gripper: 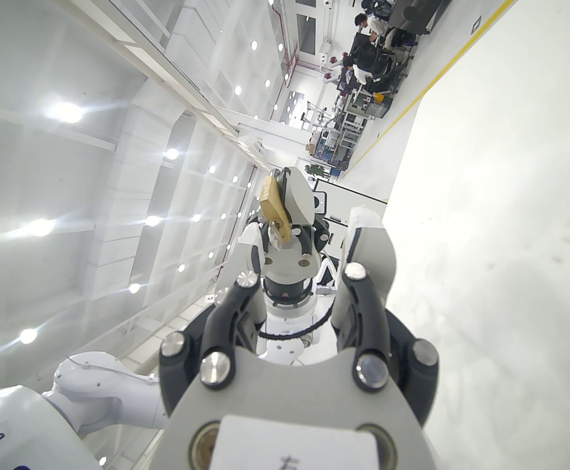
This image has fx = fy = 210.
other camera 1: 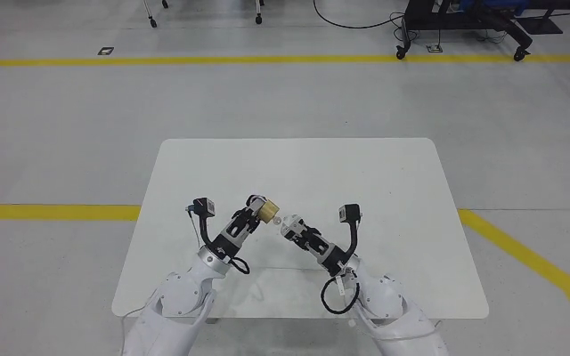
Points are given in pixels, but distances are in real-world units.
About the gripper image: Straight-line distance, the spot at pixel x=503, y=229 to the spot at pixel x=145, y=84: 4642 mm.
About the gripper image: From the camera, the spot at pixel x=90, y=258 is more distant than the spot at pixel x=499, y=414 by 3433 mm.
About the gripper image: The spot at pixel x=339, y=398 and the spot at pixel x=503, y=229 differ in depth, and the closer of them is the spot at pixel x=339, y=398.
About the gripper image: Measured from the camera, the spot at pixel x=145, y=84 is 3334 mm away.
